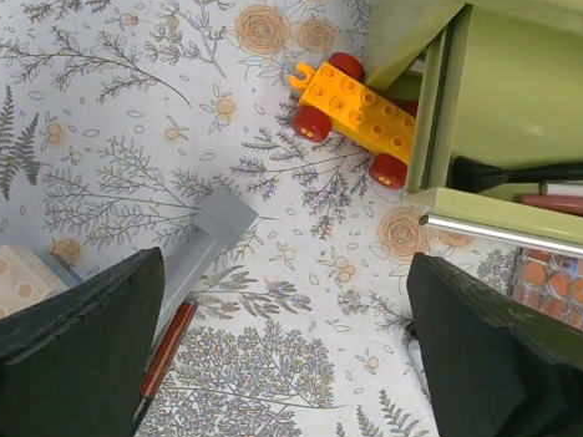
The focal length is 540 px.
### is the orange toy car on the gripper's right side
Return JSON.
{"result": true}

